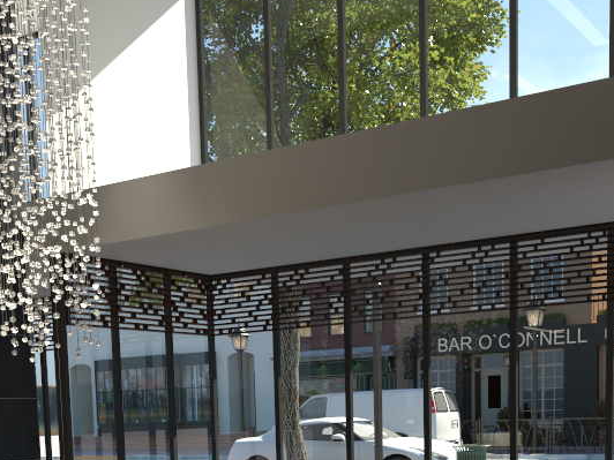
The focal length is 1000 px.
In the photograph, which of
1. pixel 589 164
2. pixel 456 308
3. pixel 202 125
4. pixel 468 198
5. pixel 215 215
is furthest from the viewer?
pixel 202 125

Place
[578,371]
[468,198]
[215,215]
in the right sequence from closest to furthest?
[468,198] < [215,215] < [578,371]

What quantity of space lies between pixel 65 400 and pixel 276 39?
440 centimetres

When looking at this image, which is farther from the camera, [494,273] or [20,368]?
[494,273]

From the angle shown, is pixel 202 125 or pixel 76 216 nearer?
pixel 76 216

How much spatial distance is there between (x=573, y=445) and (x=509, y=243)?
192cm

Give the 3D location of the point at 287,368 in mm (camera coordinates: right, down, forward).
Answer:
(-192, 1415, 10623)

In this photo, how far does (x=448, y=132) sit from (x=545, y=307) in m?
2.54

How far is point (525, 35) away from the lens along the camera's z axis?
9787mm

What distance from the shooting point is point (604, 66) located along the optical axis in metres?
9.37

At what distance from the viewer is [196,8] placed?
11.8 metres

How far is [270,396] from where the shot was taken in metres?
10.7

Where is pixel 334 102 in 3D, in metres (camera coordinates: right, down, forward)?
(0.26, -1.20, 10.75)

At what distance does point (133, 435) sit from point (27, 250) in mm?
3388

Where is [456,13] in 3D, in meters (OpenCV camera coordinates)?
(1.35, -1.87, 10.18)

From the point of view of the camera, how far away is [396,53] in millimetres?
10456

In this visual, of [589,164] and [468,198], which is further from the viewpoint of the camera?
[468,198]

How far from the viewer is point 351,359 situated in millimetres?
10239

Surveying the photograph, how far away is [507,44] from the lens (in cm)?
987

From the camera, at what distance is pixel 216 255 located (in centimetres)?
991

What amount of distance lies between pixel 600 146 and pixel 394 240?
289 cm

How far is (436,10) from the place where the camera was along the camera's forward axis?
10.3 meters

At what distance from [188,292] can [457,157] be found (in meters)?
4.28
